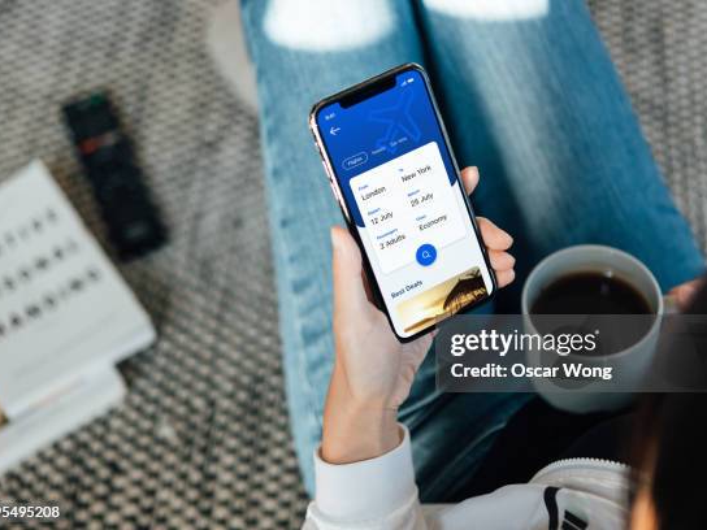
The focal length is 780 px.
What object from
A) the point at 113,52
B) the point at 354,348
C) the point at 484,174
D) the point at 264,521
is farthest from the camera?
the point at 113,52

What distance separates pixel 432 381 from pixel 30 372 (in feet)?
1.66

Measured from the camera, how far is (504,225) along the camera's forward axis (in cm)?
64

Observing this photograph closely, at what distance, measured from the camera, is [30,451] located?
2.95ft

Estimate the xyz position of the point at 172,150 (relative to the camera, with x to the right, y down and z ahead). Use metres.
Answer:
(-0.24, -0.15, 1.03)

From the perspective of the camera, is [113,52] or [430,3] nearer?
[430,3]

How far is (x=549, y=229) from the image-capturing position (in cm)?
63

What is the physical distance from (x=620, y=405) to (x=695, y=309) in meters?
0.21

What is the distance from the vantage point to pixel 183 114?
3.43 feet

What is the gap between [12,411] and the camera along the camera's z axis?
88 centimetres

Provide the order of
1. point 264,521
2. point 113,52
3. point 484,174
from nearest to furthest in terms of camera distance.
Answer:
point 484,174 → point 264,521 → point 113,52

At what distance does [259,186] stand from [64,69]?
0.32 m

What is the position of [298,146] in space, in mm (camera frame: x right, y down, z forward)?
(-46, -100, 658)

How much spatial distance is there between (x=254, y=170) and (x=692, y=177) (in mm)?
546

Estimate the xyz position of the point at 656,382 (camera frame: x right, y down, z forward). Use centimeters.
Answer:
(15, 6, 38)

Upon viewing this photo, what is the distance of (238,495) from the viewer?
2.88ft

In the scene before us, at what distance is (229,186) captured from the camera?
1017mm

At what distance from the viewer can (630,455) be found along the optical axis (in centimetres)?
35

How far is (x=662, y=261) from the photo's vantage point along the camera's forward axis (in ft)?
2.08

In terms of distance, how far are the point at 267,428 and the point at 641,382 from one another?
0.53 meters

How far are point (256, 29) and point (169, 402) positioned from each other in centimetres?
46

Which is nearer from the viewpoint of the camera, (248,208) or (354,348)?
(354,348)

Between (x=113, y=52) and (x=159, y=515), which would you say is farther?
(x=113, y=52)
